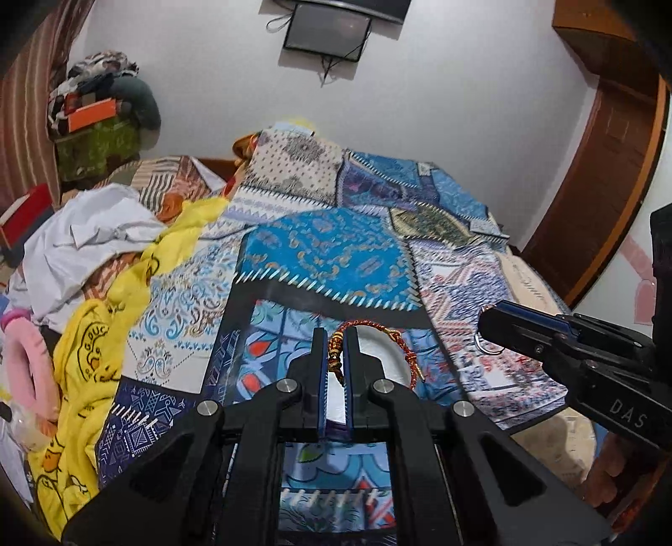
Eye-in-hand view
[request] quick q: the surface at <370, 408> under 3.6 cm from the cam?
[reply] no
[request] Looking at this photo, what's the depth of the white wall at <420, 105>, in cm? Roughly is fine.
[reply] 122 cm from the camera.
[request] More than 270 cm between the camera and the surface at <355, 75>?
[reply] no
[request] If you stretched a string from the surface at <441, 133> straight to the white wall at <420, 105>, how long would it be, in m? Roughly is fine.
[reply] Estimated: 0.23 m.
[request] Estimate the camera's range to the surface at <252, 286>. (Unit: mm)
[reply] I'd say 249 mm.
